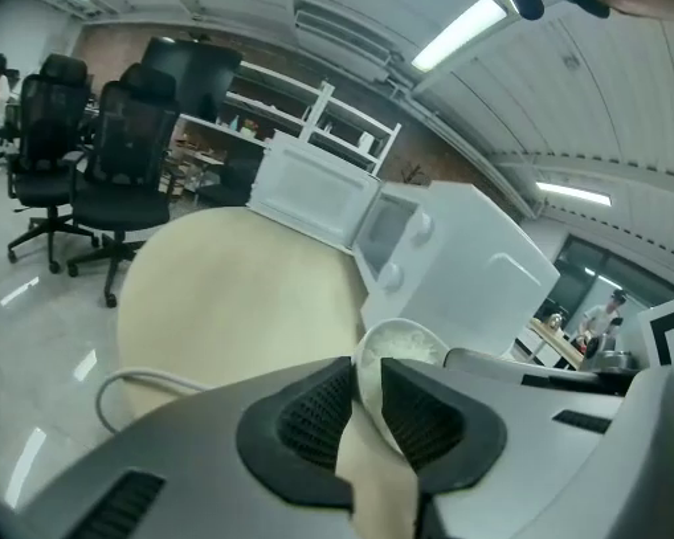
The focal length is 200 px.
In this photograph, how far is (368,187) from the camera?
548 millimetres

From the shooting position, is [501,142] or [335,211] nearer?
[335,211]

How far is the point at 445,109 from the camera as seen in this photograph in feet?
7.60

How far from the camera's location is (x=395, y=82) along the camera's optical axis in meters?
1.98

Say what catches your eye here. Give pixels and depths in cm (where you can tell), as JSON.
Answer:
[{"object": "white panel", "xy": [313, 196], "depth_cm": 57.4}, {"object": "bowl", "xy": [401, 342]}]

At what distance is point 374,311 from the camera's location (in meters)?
0.29

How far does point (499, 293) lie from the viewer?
226 mm

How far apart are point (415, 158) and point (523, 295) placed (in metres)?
3.33

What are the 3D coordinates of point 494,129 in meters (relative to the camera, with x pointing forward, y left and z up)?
(2.010, -2.295, 2.114)

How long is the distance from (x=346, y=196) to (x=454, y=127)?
146.37 inches

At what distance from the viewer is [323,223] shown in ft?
1.98

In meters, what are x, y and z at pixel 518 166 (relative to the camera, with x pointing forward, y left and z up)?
(2.173, -2.865, 1.664)

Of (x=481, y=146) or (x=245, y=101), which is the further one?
(x=481, y=146)

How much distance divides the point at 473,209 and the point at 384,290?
156mm

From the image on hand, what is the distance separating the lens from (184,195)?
2.27 meters

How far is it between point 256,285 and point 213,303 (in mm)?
81

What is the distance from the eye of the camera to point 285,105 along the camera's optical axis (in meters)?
2.34

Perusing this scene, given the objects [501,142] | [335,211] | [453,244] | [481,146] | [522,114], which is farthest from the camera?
[481,146]
